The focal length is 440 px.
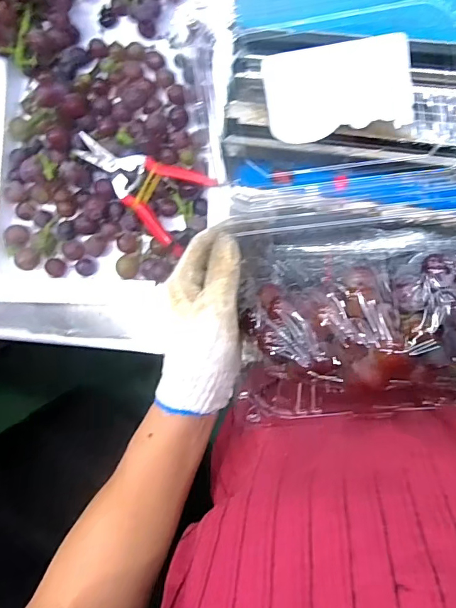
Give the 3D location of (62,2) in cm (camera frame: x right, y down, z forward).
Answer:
(-19.0, -34.7, 46.5)

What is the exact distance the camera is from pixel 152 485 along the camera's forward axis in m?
0.342

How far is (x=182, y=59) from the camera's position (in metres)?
0.490

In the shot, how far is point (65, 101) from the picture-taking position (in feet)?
1.568

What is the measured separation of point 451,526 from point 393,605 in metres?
0.053

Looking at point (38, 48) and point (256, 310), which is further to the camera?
point (38, 48)

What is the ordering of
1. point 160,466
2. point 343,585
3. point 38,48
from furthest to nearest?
point 38,48
point 160,466
point 343,585

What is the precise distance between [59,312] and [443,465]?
18.49 inches

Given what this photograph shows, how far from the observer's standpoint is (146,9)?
46.9 centimetres

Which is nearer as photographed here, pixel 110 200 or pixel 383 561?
pixel 383 561

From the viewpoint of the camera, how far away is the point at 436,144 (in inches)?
11.77

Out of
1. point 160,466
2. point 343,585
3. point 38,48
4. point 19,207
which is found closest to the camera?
point 343,585

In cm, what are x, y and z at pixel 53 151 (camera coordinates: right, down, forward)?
(-19.7, -17.8, 49.5)

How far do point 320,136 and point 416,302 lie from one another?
0.464ft

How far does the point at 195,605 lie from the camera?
0.750ft

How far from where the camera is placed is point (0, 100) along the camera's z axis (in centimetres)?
51.8

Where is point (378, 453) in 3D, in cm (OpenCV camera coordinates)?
(9.5, 8.9, 28.6)

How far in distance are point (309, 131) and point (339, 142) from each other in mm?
26

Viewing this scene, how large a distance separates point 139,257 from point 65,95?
0.201 meters

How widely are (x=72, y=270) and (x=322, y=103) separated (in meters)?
0.360

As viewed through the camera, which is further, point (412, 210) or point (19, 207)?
point (19, 207)

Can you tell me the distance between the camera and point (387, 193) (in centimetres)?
37.2

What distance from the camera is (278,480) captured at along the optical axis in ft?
0.875
